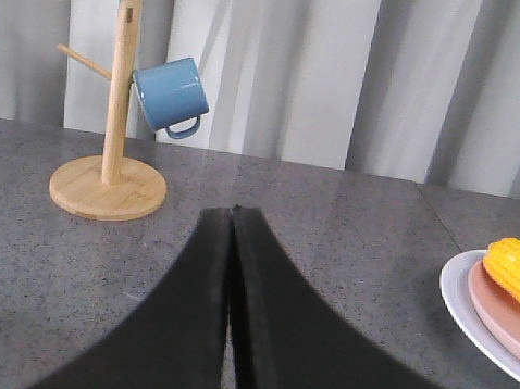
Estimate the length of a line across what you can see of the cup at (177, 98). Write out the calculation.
Real span ≈ 6.6 cm
Edges: (142, 109), (203, 91)
Span in pixels = √((203 − 142)² + (109 − 91)²) = 64 px
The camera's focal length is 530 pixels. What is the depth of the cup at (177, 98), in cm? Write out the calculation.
Distance = focal length × real span / span in pixels = 530 × 6.6 / 64 = 54.7 cm
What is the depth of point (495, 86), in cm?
74.1
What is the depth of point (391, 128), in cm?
76.2
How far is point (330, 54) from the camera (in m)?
0.708
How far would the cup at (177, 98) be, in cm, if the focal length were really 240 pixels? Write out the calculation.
Distance = focal length × real span / span in pixels = 240 × 6.6 / 64 = 24.8 cm
